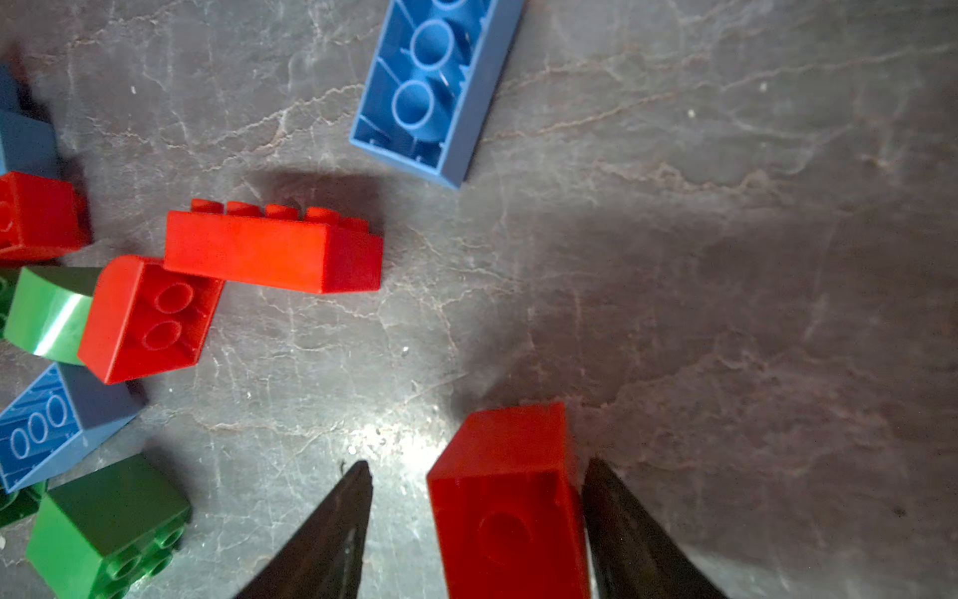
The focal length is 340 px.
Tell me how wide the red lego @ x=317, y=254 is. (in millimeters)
Approximately 24 mm.
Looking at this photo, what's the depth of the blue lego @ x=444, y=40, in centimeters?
Approximately 9.9 cm.
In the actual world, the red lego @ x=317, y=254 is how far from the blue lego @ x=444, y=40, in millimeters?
Approximately 69 mm.
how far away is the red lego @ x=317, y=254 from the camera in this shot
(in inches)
Approximately 3.8 in.
